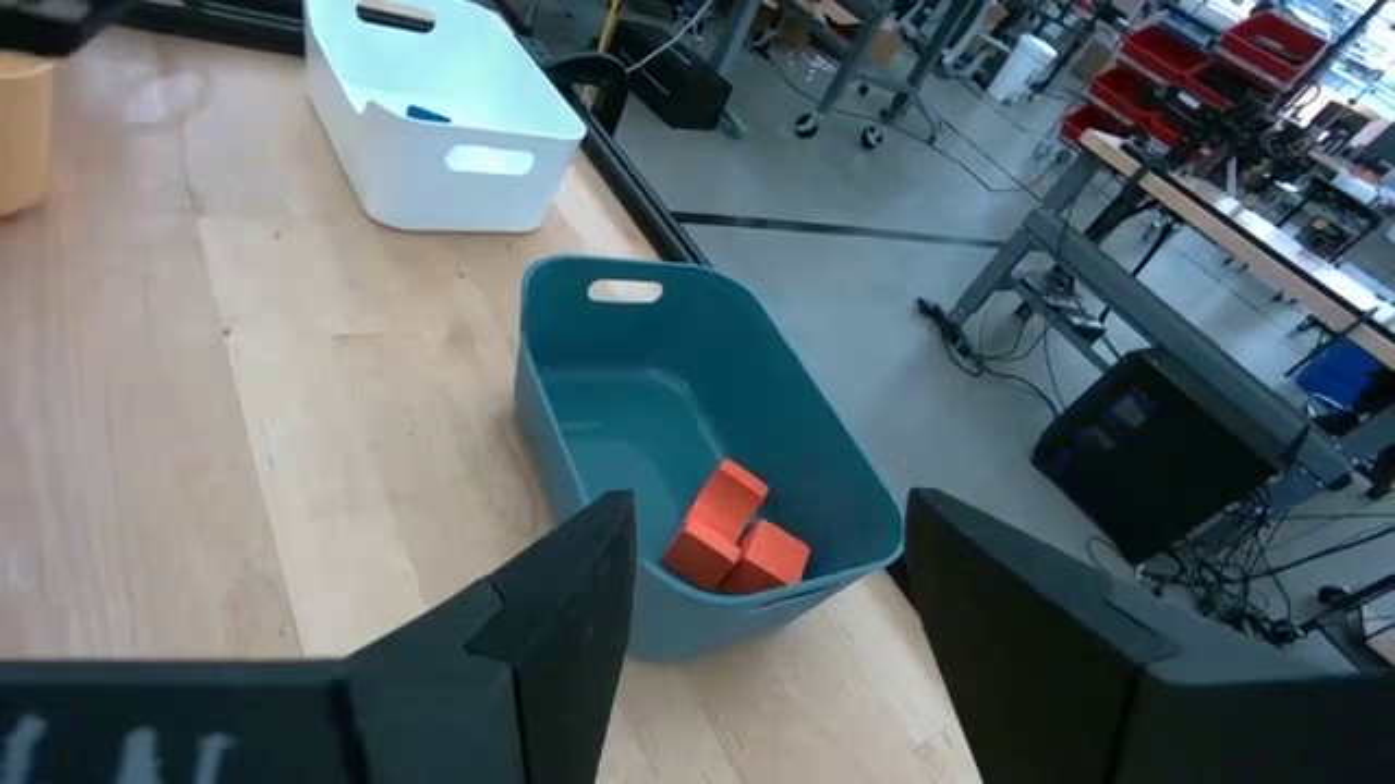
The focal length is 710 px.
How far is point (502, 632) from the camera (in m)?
0.062
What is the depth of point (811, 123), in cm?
347.9
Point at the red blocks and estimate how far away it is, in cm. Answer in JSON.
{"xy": [731, 534], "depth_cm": 35.6}
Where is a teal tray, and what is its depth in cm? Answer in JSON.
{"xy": [698, 480], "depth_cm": 40.1}
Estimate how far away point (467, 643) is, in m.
0.060
